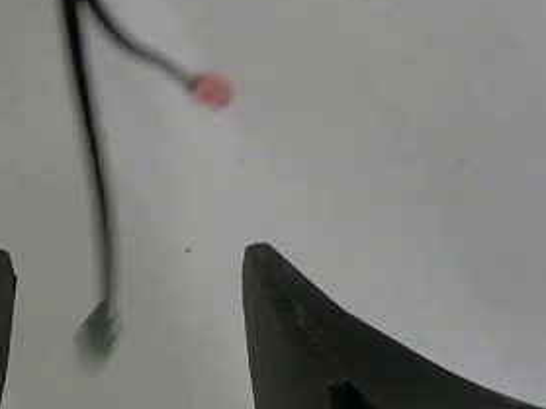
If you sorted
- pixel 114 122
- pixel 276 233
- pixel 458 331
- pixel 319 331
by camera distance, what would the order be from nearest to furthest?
pixel 319 331
pixel 458 331
pixel 276 233
pixel 114 122

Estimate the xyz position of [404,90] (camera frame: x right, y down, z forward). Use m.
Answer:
(0.072, -0.064, 0.449)

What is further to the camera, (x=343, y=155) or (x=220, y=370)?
(x=343, y=155)

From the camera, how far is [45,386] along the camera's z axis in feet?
1.36

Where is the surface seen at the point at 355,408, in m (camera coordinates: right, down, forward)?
(0.008, 0.019, 0.077)

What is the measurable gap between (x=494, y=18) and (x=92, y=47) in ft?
0.79

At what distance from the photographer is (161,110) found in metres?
0.46

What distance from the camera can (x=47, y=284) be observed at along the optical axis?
17.09 inches

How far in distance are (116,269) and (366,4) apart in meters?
0.21

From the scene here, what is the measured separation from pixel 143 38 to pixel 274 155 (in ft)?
0.39

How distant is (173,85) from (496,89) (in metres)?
0.18

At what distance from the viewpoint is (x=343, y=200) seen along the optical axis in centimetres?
43.2

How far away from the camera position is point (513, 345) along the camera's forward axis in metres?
0.40

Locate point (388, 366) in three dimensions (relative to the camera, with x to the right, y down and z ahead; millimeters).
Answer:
(13, 18, 91)

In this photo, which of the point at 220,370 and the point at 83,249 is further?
the point at 83,249

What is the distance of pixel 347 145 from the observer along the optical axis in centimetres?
44.2

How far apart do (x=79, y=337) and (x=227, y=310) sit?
0.08 meters

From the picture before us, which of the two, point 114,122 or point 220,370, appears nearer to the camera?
point 220,370

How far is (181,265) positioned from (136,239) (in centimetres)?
3.1

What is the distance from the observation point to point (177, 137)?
45.5 cm

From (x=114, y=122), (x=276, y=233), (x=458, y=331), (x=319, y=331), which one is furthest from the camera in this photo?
(x=114, y=122)

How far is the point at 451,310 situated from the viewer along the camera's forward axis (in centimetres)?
40.7

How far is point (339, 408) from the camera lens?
7.8 centimetres
